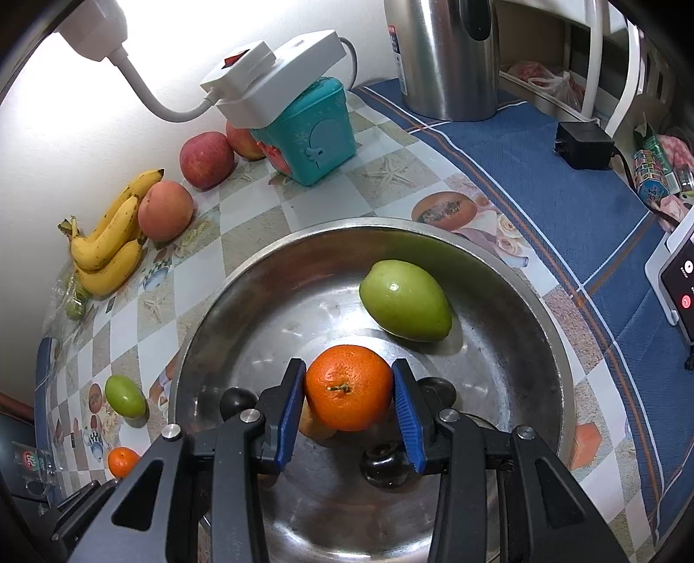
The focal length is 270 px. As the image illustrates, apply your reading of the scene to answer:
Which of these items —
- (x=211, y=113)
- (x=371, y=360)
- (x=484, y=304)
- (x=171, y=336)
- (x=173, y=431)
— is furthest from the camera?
(x=211, y=113)

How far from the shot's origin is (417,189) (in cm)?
19.8

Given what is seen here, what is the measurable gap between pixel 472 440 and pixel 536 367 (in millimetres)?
74

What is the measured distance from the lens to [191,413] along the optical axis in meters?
0.143

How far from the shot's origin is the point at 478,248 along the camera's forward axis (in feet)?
0.426

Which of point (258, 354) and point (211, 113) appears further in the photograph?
point (211, 113)

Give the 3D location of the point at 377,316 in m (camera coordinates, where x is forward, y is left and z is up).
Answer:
(0.138, -0.016, -0.010)

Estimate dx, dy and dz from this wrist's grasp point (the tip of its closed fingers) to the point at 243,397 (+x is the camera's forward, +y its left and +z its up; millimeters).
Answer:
(15, 62, -23)

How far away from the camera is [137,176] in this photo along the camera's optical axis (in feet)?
0.792

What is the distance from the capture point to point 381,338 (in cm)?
15.7

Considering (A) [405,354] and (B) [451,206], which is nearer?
(A) [405,354]

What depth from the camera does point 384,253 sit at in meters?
0.159

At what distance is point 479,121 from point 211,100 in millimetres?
272

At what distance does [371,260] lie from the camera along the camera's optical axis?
0.540 ft

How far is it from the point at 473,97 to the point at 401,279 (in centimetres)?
25.1

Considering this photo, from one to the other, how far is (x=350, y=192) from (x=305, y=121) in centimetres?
7.3

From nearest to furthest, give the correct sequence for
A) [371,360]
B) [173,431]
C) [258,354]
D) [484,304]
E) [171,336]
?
[173,431] → [371,360] → [484,304] → [258,354] → [171,336]

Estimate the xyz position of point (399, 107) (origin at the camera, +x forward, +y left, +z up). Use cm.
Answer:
(26.4, -6.7, 23.7)

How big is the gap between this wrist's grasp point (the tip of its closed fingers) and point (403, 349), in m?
0.040

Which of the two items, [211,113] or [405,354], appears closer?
[405,354]

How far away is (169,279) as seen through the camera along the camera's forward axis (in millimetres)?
231

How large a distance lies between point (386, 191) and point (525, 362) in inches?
6.44

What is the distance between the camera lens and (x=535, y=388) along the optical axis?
0.346ft

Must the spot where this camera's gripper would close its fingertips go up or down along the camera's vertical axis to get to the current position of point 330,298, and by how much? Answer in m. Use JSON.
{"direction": "up", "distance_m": 0.036}

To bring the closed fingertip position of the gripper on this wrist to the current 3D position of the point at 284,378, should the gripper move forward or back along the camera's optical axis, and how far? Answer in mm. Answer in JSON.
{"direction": "back", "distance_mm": 29}

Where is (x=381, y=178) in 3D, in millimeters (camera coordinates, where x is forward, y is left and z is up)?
(213, -31, 104)

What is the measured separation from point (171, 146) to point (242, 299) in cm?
30.5
